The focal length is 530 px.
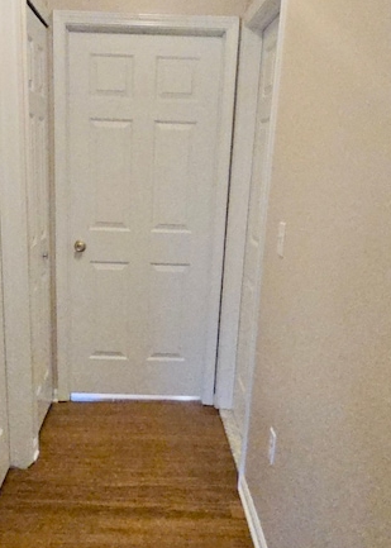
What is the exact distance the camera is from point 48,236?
9.17 feet

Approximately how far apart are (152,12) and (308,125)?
1430 millimetres

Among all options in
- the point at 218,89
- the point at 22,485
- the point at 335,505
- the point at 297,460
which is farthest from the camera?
the point at 218,89

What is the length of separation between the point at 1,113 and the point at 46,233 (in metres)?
0.79

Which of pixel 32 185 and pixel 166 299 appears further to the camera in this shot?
pixel 166 299

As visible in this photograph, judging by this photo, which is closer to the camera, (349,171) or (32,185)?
(349,171)

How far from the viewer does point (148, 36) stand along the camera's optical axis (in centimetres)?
279

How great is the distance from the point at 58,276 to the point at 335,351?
6.30 feet

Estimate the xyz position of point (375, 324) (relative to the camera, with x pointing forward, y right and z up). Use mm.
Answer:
(1112, 365, -111)

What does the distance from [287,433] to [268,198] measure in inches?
35.9

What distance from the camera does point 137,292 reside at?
299 cm

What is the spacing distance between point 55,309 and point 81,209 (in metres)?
0.57

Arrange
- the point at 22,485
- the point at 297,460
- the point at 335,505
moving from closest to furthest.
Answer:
the point at 335,505 → the point at 297,460 → the point at 22,485

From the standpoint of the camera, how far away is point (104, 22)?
2.69 m

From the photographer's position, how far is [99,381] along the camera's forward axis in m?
3.06

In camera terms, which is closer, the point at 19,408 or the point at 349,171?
the point at 349,171

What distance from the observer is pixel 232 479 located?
2337 mm

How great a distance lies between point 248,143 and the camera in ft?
9.27

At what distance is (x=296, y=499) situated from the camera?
1.53 meters

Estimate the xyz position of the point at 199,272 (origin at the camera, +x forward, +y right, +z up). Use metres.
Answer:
(3.00, 0.01, -0.01)

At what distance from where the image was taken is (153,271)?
9.76 ft

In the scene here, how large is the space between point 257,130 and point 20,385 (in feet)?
5.49

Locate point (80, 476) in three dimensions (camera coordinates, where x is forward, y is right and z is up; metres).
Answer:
(2.26, -0.53, -0.92)
